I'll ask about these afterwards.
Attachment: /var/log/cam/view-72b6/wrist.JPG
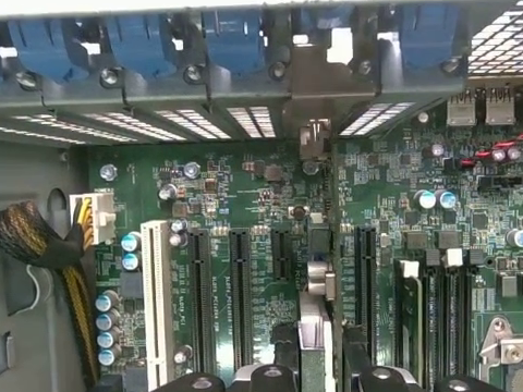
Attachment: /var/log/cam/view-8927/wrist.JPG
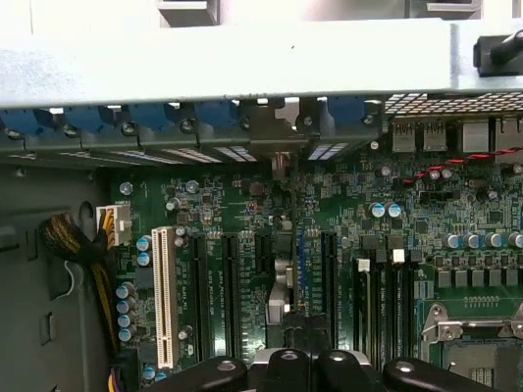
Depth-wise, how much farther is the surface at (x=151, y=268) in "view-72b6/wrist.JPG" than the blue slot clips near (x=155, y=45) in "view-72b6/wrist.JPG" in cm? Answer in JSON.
{"value_cm": 11.4}
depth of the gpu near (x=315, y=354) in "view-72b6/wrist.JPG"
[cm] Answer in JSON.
{"value_cm": 13.0}
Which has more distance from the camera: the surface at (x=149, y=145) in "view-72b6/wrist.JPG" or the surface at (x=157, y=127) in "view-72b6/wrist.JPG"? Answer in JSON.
{"value": "surface at (x=149, y=145) in \"view-72b6/wrist.JPG\""}
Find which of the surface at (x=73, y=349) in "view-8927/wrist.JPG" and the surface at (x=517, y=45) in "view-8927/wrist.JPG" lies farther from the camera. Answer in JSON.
{"value": "surface at (x=73, y=349) in \"view-8927/wrist.JPG\""}
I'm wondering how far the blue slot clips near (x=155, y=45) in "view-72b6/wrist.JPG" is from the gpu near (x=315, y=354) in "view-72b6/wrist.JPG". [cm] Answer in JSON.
{"value_cm": 9.7}
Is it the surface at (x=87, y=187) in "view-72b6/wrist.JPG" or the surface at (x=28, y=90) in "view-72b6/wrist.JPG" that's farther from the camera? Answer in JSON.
{"value": "surface at (x=87, y=187) in \"view-72b6/wrist.JPG\""}
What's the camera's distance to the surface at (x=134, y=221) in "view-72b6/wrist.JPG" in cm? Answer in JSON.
{"value_cm": 21.5}
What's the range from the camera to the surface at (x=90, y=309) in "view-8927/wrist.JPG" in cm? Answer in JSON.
{"value_cm": 22.9}
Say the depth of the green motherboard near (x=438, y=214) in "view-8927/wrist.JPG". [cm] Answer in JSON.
{"value_cm": 23.2}
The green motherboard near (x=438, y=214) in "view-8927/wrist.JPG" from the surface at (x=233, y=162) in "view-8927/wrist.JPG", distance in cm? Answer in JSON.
{"value_cm": 13.0}
